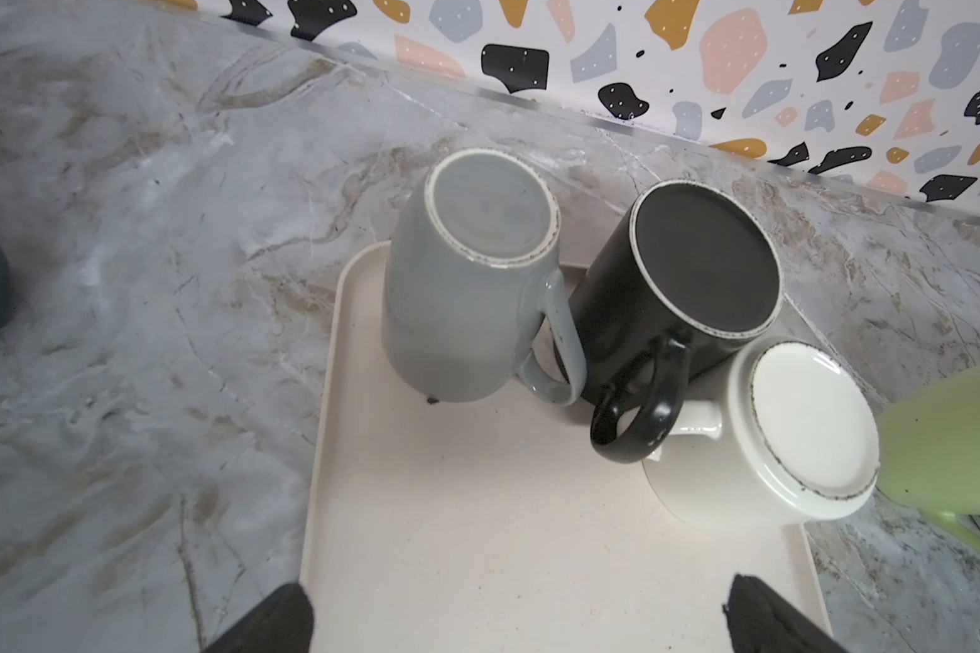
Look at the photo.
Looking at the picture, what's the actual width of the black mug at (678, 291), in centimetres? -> I'd say 7.0 cm.
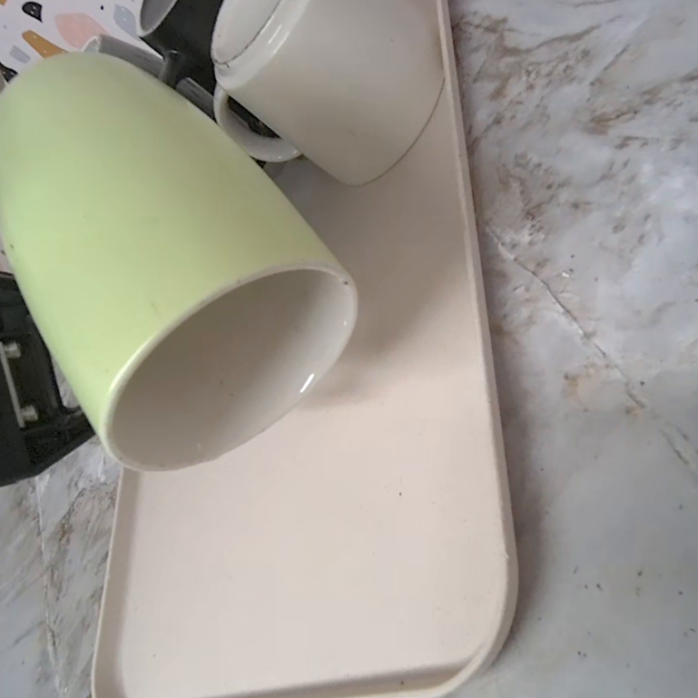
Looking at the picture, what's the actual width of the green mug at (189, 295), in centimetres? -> I'd say 6.8 cm.
